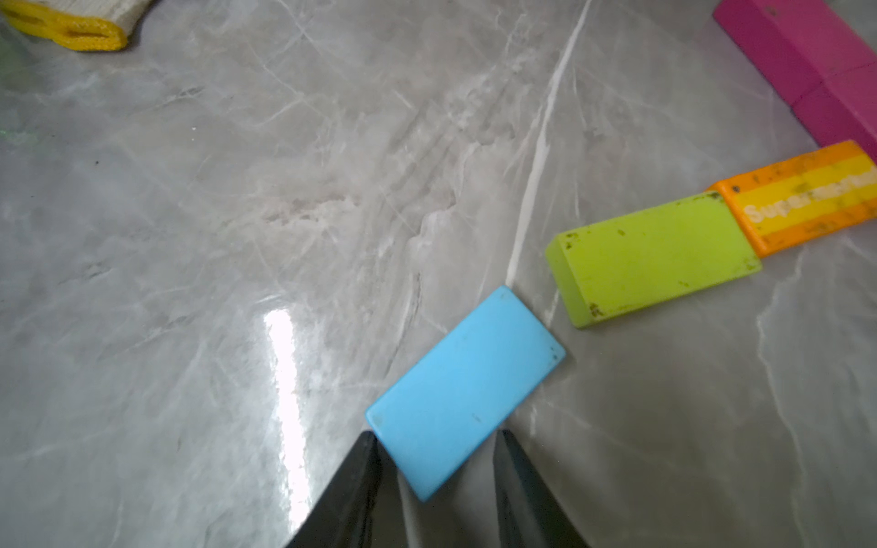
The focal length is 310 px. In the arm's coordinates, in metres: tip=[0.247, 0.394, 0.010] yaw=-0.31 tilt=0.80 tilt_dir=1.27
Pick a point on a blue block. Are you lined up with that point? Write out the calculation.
Blue block: at (464, 391)
Where the gripper would land if it went straight down: (437, 449)
Error right in the image ≈ 0.008 m
Error up in the image ≈ 0.015 m
Image right, in the arm's axes = (cos(yaw), sin(yaw)) = (cos(-0.31), sin(-0.31)) = (0.952, -0.305)
Image up, in the arm's axes = (-sin(yaw), cos(yaw)) = (0.305, 0.952)
Move = error right × image right + error up × image up = 0.008 × (0.952, -0.305) + 0.015 × (0.305, 0.952) = (0.012, 0.012) m
Target = tip + move = (0.247, 0.394) + (0.012, 0.012) = (0.259, 0.406) m
Distance to move = √(0.012² + 0.012²) = 0.017 m
Lined up (within 0.02 m)? 0.017 < 0.02, so yes
